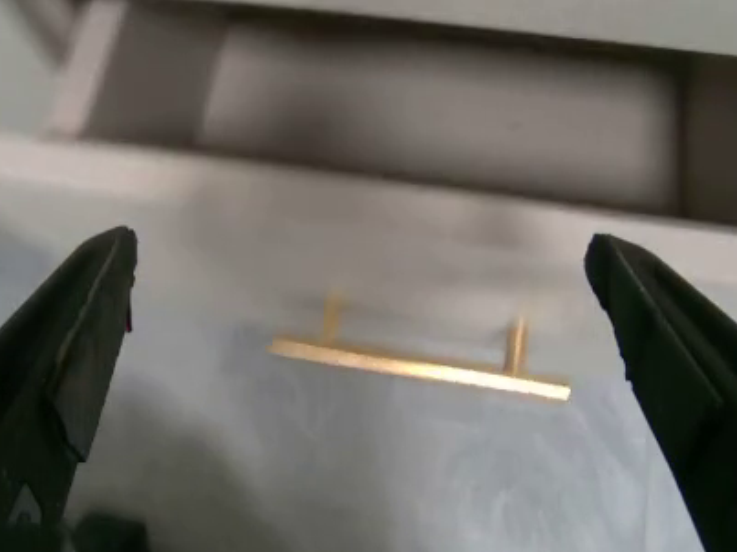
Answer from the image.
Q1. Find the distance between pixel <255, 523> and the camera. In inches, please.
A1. ~26.4 in

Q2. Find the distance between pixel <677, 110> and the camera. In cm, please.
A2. ~36.6 cm

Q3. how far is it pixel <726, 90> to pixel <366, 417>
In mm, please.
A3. ~478 mm

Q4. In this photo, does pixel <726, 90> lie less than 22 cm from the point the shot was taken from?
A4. No

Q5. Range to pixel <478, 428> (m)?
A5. ~0.669 m

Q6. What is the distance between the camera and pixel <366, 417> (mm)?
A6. ~678 mm

